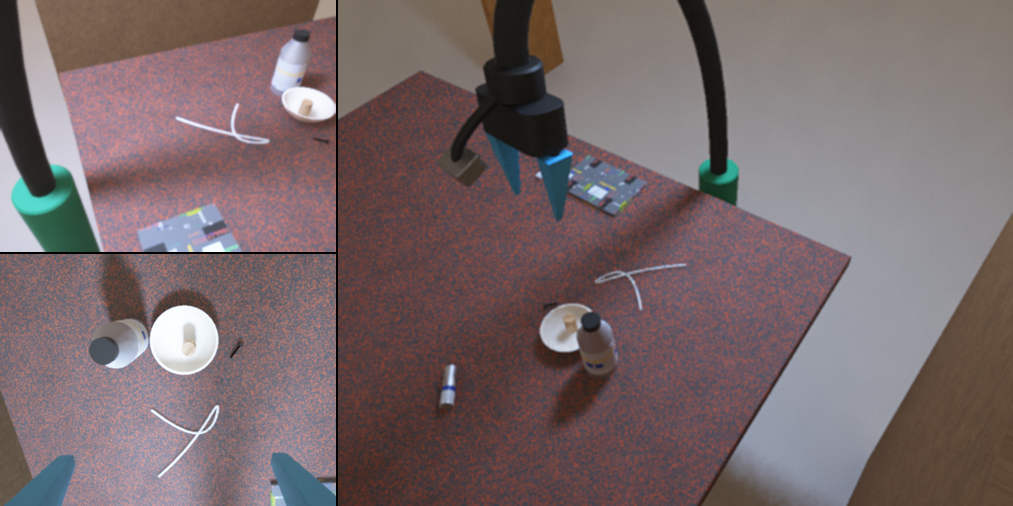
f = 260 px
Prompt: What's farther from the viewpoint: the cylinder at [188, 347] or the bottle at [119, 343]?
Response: The cylinder

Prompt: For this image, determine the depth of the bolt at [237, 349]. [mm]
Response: About 392 millimeters

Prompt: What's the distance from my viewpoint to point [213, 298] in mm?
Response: About 382 millimeters

